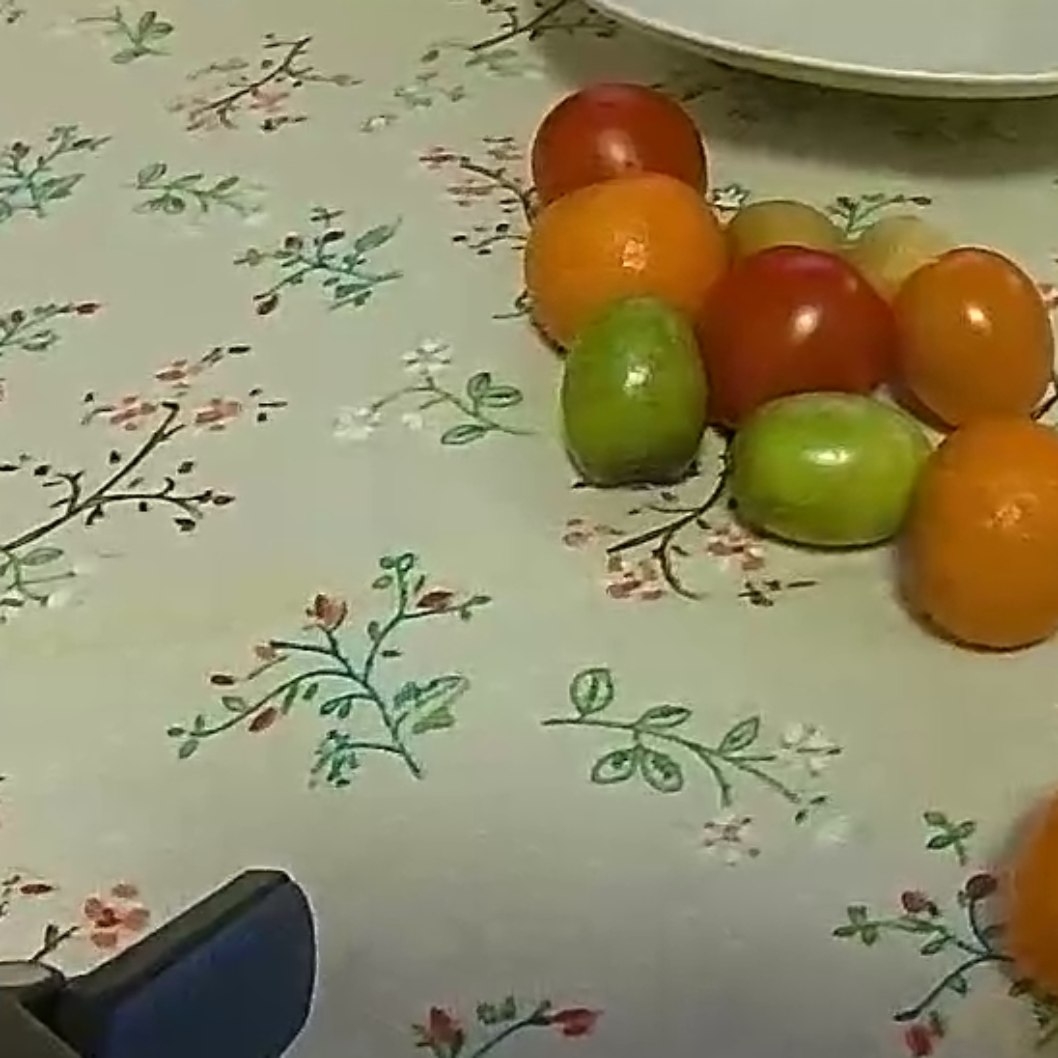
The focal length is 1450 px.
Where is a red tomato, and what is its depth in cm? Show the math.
Pixel: (794, 321)
Edge pixels: (702, 349), (886, 304)
Size in pixels = sqrt((886 - 702)**2 + (349 - 304)**2) = 189 px
Real size ~ 3.6 cm
Distance = focal length * real size / size in pixels = 1450 * 3.6 / 189 = 27.6 cm
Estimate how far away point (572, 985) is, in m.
0.197
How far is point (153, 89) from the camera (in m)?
0.385
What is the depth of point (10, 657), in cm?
23.8
